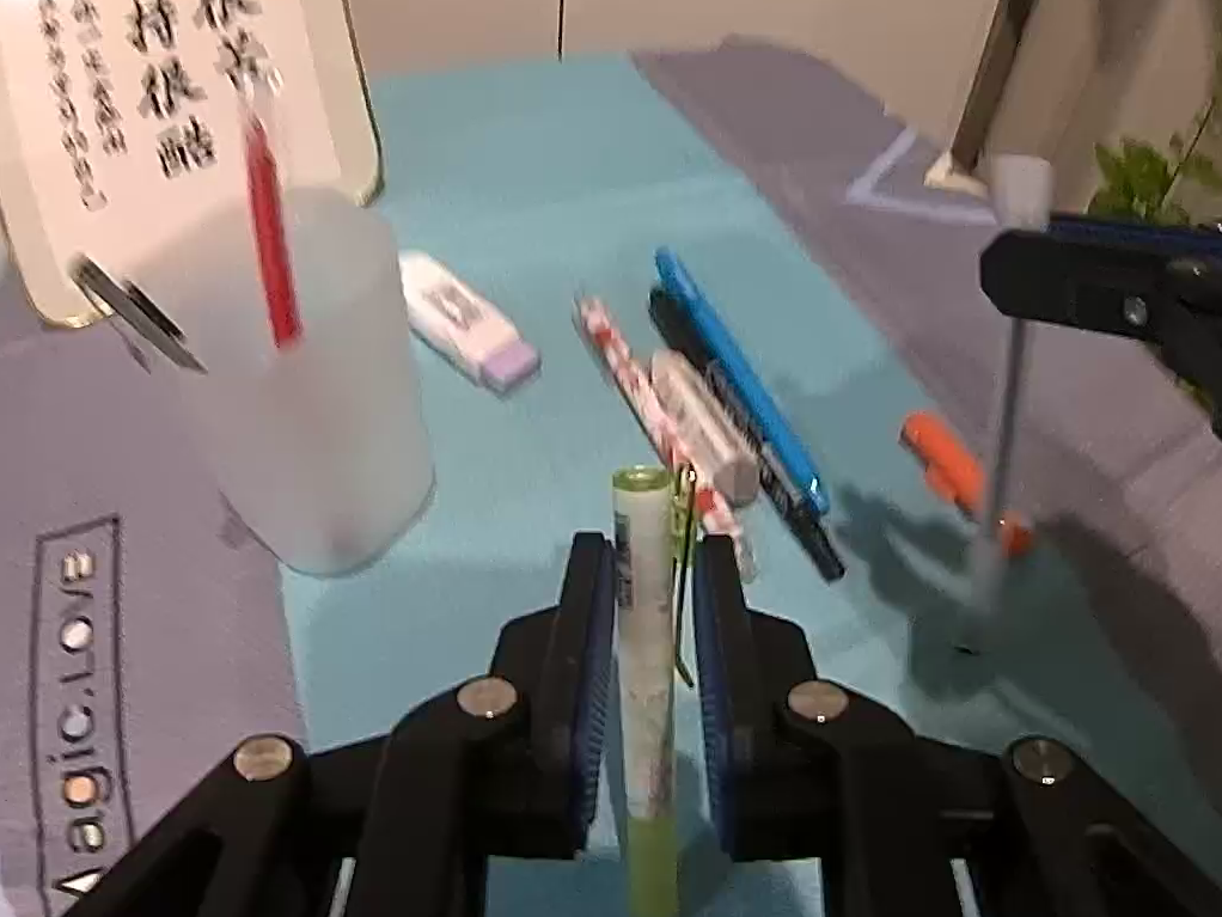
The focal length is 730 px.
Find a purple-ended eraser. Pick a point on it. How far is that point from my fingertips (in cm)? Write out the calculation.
Where the fingertips would meet: at (660, 564), depth ≈ 13.1 cm
Purple-ended eraser: at (466, 322), depth ≈ 26.8 cm
Forward = object depth − fingertip depth = 26.8 − 13.1 = 13.7 cm
Right of the fingertips ≈ -7.3 cm
Down from the fingertips ≈ -5.4 cm
Total distance = √(forward² + right² + down²) = √(13.7² + (-7.3)² + (-5.4)²) = 16.4 cm
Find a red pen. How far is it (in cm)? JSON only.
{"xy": [269, 238], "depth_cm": 18.0}
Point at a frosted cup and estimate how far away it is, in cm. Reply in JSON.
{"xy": [311, 380], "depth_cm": 15.7}
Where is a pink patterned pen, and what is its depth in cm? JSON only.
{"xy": [622, 358], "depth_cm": 27.2}
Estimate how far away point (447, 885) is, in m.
0.052
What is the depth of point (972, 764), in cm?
6.8
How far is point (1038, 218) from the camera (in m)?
0.137
